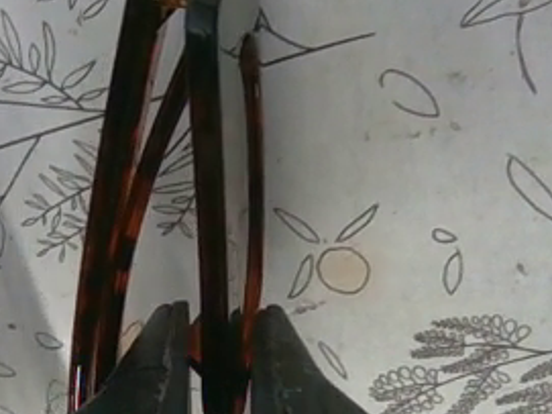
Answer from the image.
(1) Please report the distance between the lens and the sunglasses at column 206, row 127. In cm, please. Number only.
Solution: 12.4
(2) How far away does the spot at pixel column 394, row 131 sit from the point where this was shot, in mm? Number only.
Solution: 145
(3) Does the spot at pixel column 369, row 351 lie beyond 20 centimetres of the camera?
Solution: no
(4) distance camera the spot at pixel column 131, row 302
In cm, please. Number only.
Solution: 17.0
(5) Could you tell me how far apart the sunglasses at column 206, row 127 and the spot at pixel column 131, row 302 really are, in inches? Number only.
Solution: 2.3
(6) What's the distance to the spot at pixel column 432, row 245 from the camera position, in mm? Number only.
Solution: 150
